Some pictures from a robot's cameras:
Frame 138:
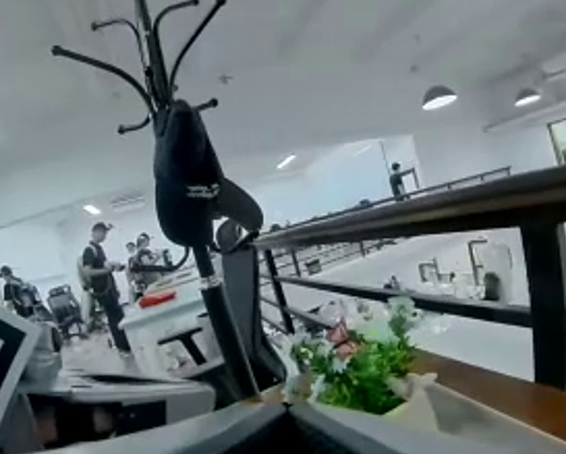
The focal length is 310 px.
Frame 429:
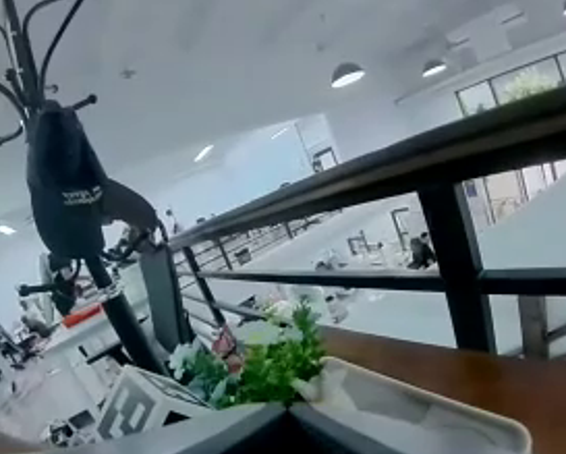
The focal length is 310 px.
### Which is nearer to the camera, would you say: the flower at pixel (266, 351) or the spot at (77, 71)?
the flower at pixel (266, 351)

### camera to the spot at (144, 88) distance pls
11.9 ft

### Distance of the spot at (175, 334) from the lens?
3.8 ft

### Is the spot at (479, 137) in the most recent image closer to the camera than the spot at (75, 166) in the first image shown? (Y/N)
Y

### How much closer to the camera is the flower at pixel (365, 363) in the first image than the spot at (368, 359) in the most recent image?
0.5 ft

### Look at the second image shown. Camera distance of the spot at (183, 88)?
12.9 ft

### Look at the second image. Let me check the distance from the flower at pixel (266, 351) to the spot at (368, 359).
0.7 ft

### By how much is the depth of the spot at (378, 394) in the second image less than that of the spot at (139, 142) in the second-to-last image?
12.0 ft

